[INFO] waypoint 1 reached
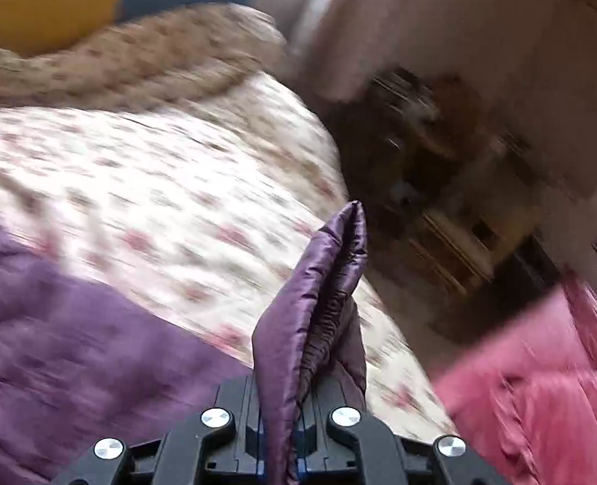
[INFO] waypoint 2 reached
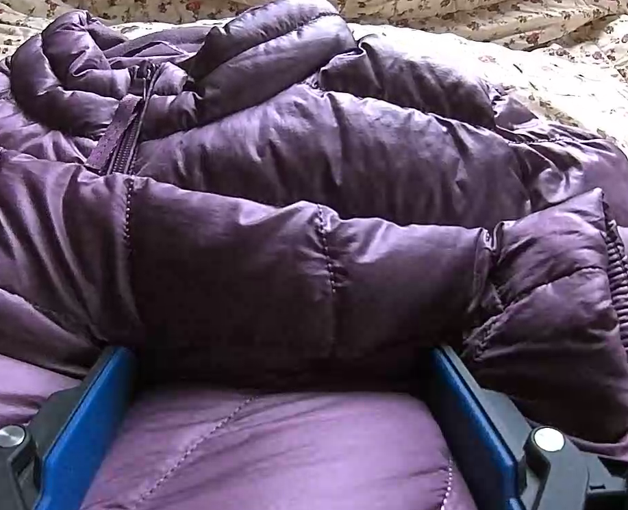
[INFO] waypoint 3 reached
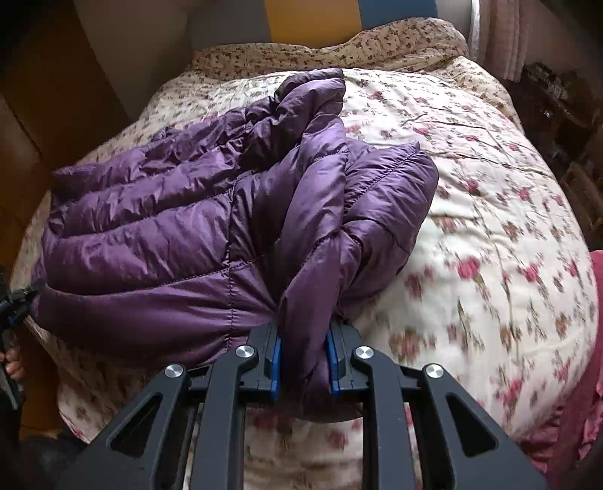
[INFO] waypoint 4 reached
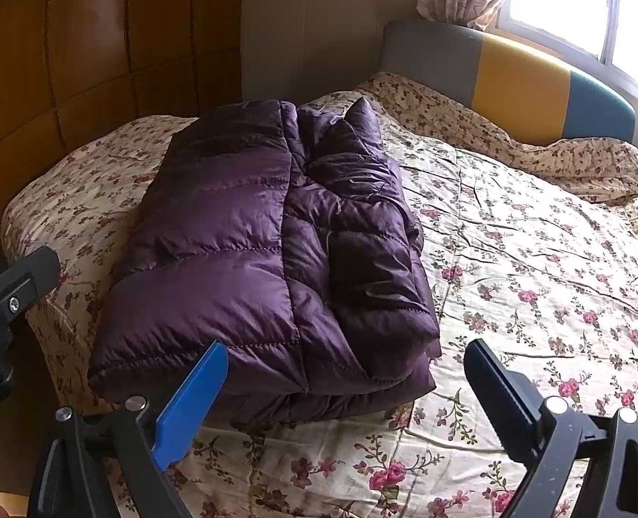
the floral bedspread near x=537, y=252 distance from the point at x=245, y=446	41.4 centimetres.
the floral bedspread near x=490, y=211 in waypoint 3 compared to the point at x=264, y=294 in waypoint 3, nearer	The point at x=264, y=294 in waypoint 3.
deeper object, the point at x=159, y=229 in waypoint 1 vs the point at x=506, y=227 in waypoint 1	The point at x=506, y=227 in waypoint 1.
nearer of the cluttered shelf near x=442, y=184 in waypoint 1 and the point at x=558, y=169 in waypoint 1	The cluttered shelf near x=442, y=184 in waypoint 1.
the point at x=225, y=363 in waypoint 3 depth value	6.9 centimetres.
